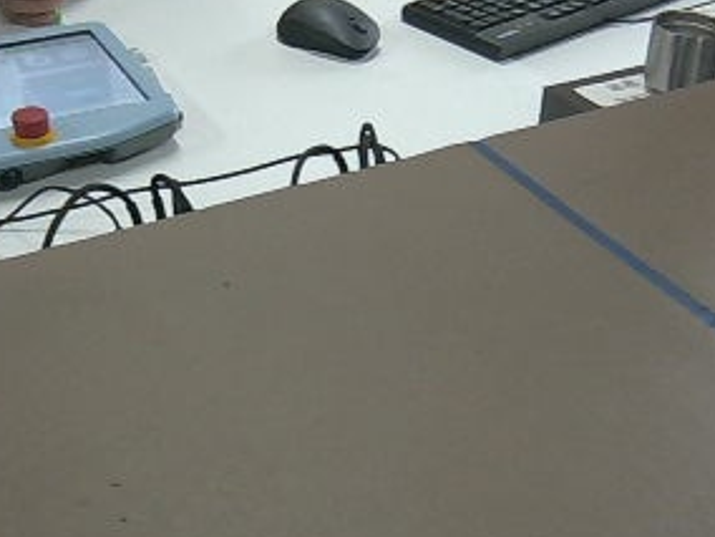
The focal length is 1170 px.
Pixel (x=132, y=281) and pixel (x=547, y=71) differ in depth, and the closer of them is pixel (x=132, y=281).
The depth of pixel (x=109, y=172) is 927 mm.
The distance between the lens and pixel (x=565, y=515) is 495 mm.
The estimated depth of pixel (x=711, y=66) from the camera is 921 mm.
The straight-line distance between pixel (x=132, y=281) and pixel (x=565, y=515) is 268 mm.
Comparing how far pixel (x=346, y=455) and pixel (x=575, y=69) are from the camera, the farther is pixel (x=575, y=69).
